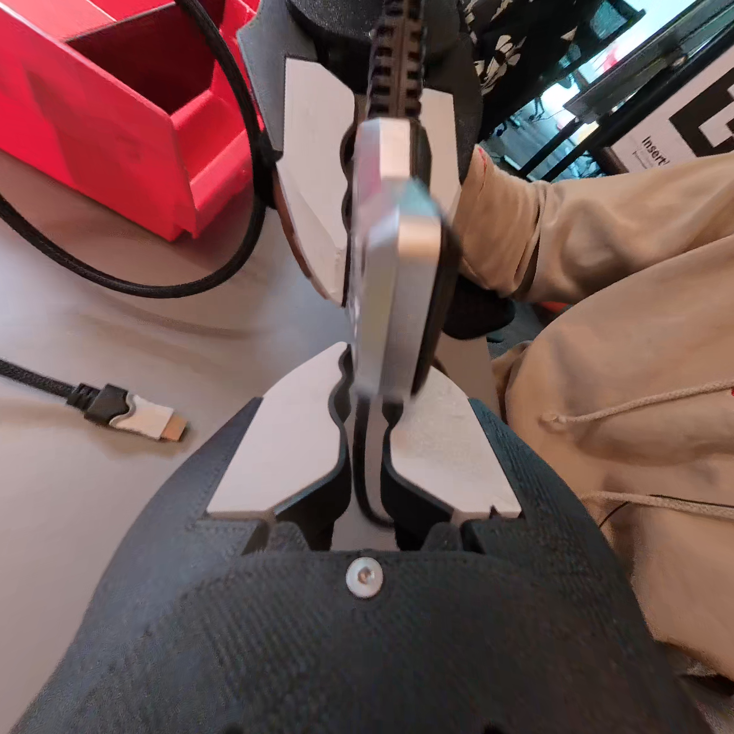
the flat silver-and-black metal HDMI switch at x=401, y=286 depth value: 2.3 inches
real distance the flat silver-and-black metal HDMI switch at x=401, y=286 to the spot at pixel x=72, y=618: 8.3 inches
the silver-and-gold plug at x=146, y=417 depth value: 7.0 inches
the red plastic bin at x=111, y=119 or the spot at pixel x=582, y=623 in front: the spot at pixel x=582, y=623
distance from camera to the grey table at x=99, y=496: 6.4 inches
